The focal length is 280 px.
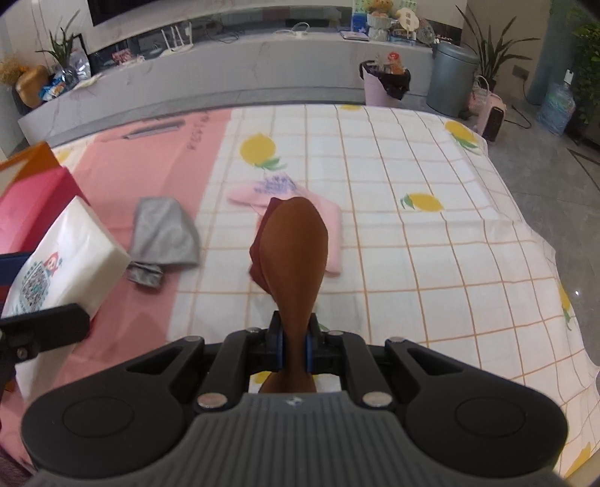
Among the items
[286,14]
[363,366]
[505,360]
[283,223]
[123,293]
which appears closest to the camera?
[363,366]

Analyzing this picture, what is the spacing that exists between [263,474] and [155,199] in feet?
0.983

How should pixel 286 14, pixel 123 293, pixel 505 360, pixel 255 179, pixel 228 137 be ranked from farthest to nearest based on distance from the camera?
pixel 286 14
pixel 228 137
pixel 255 179
pixel 123 293
pixel 505 360

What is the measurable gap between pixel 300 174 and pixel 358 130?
5.10 inches

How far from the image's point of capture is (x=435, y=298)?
22.3 centimetres

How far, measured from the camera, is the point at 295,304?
0.117m

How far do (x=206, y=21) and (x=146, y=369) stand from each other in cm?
186.2

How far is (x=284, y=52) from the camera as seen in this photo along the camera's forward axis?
120.3 centimetres

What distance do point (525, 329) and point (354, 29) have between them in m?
1.739

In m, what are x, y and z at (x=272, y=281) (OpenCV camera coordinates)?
(-0.012, 0.013, 0.126)

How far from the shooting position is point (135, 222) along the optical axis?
263mm

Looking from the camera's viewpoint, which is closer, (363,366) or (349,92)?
(363,366)

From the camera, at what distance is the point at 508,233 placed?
0.253 m

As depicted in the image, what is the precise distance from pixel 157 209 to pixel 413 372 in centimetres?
28.2

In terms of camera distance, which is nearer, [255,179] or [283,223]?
[283,223]

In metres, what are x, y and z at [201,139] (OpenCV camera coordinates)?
(-0.139, -0.165, 0.366)

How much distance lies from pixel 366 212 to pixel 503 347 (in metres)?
0.192

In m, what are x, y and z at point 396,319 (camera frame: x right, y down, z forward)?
(0.080, 0.054, 0.215)

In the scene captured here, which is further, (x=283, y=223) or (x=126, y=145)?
(x=126, y=145)

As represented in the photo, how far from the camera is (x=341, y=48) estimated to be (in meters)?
1.173

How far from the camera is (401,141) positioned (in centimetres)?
35.6

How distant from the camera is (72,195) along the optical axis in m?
0.186

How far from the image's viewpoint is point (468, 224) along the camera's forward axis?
0.263m
